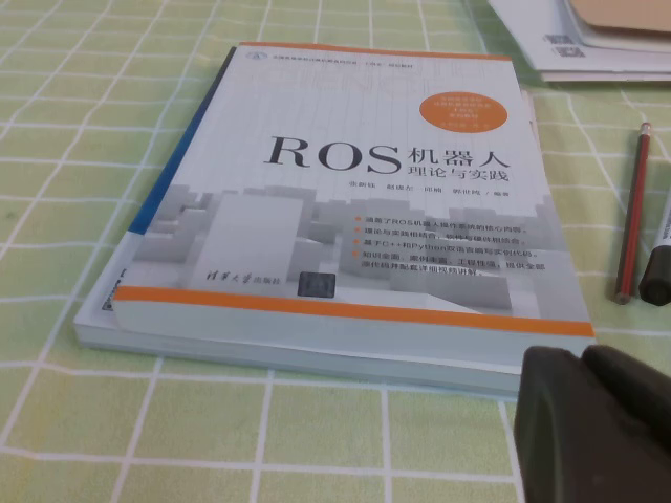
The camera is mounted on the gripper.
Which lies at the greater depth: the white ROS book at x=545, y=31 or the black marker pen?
the white ROS book

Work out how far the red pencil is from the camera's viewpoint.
roughly 314 mm

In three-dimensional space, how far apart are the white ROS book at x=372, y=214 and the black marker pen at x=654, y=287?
roughly 141 mm

